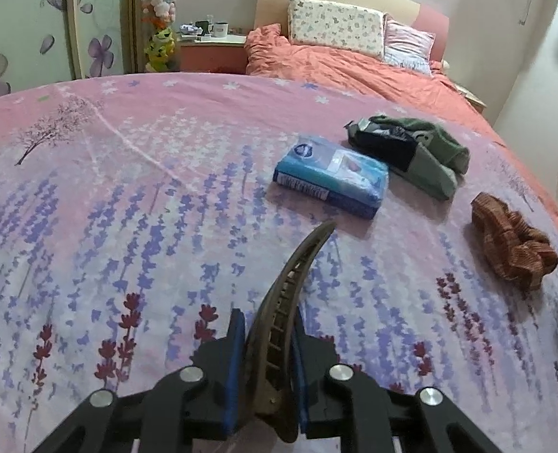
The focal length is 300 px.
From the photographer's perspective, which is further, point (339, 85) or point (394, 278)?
point (339, 85)

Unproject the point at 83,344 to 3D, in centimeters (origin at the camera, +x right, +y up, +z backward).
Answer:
(-9.2, -5.4, -10.9)

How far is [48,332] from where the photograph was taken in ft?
0.351

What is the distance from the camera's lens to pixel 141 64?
180.1 cm

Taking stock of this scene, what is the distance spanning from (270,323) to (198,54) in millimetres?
1952

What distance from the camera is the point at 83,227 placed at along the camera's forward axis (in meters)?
0.154

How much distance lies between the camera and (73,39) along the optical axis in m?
0.958

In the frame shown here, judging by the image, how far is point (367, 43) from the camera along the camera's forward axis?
1.663 metres

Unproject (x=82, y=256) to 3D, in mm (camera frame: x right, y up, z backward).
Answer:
(-112, -15, -141)

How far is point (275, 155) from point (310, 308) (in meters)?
0.133

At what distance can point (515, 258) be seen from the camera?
16.9 centimetres

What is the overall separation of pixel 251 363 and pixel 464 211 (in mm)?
236

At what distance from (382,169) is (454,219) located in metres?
0.083

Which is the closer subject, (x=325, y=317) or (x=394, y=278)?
(x=325, y=317)

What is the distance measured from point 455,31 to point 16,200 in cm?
286.6

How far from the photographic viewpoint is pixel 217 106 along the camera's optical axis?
284 mm

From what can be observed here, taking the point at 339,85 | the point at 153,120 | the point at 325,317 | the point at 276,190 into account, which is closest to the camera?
the point at 325,317

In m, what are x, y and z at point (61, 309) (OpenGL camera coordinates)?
(-0.112, -0.041, -0.117)

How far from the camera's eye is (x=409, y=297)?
0.522ft

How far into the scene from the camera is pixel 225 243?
16.5 centimetres

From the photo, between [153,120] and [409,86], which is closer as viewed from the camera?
[153,120]

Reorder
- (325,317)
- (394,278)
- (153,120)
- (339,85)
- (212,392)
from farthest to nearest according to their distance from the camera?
(339,85)
(153,120)
(394,278)
(325,317)
(212,392)

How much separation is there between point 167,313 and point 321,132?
218 mm
